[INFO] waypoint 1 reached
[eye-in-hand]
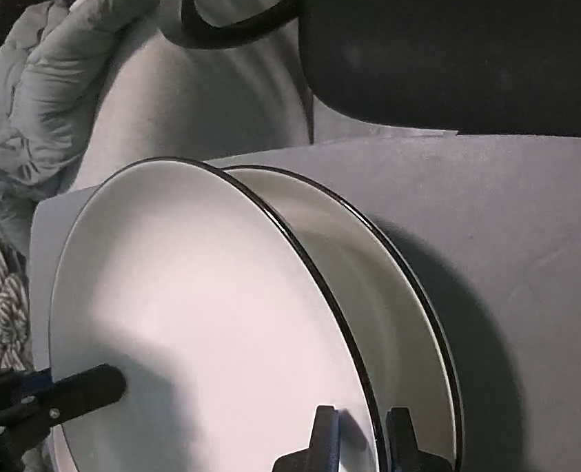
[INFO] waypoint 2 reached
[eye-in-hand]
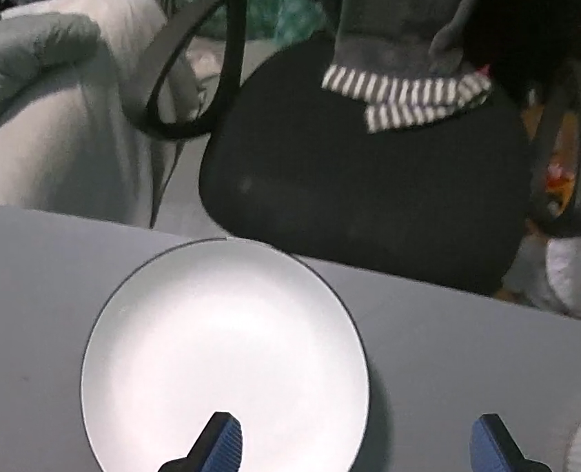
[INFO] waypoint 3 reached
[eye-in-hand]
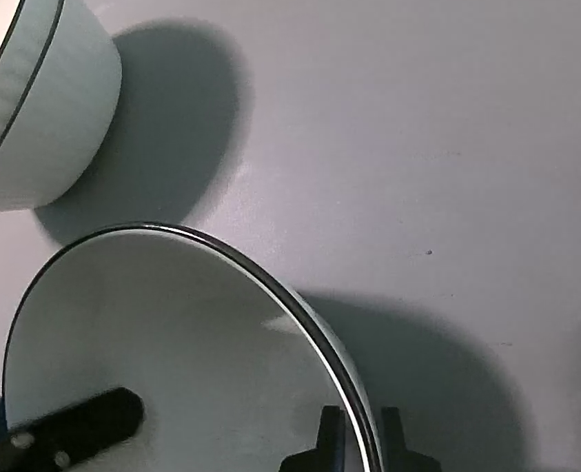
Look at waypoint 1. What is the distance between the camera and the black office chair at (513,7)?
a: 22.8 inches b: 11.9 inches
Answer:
b
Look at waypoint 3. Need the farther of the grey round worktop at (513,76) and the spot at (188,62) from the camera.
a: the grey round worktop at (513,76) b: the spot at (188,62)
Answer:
b
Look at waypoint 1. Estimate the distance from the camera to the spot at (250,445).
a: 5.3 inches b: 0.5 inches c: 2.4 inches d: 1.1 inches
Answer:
a
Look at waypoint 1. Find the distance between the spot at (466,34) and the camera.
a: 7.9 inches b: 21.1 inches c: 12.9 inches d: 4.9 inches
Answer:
c
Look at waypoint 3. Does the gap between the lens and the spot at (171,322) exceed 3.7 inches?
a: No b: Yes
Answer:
b
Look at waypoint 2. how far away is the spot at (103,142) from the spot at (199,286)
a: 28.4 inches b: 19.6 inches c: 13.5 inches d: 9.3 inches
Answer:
a
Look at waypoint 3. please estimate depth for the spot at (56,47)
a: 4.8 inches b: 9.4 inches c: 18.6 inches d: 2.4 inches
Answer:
a
